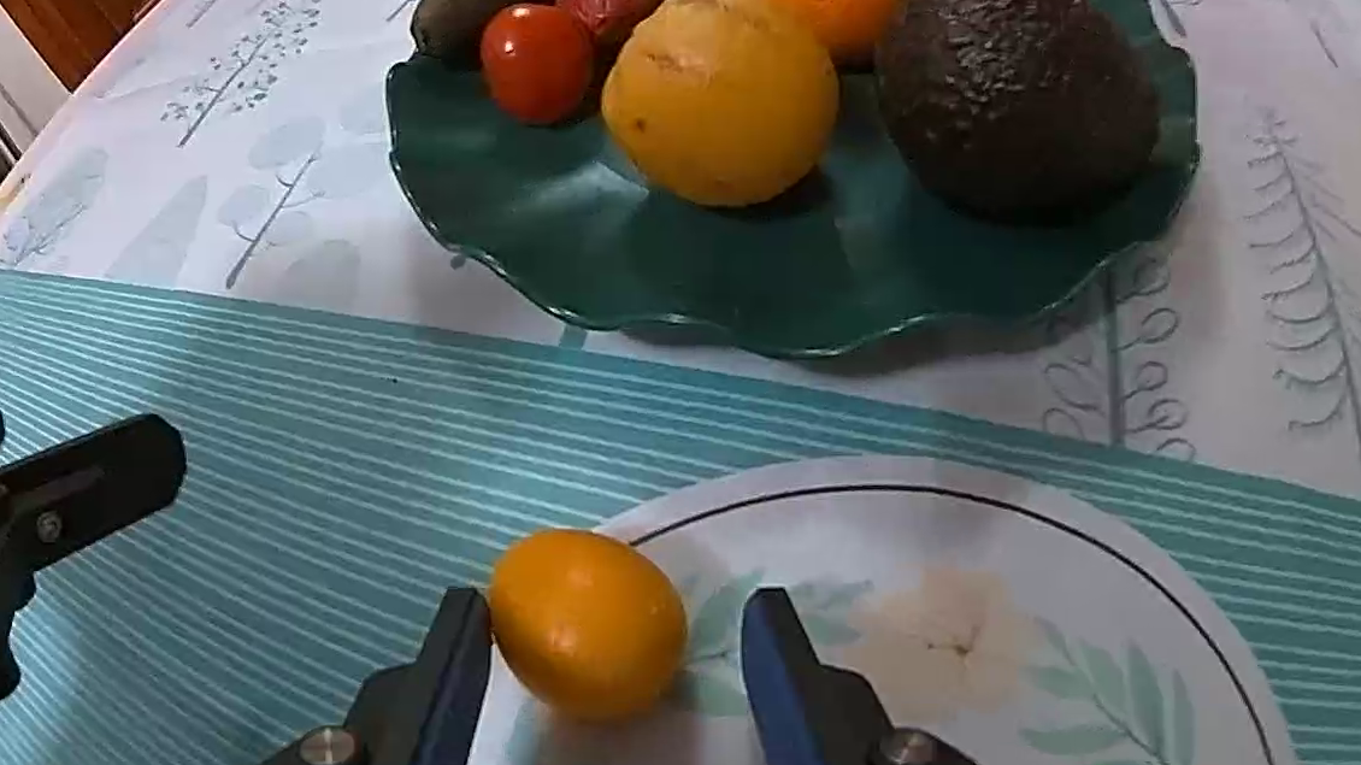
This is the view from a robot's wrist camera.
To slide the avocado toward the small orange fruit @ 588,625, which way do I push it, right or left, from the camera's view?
left

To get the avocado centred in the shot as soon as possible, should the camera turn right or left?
right

